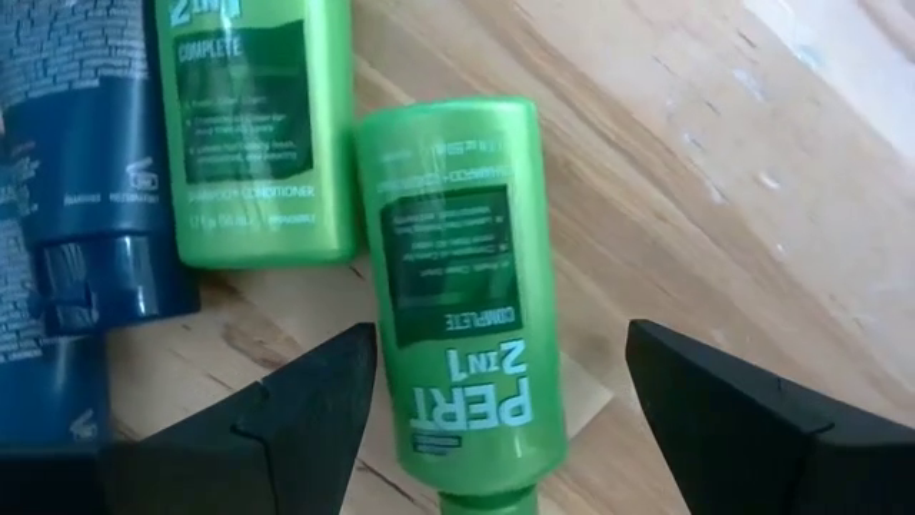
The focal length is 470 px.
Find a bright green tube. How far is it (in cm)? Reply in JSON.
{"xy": [449, 152], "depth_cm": 8.1}
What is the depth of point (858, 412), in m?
0.063
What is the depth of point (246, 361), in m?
0.117
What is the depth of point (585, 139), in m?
0.108
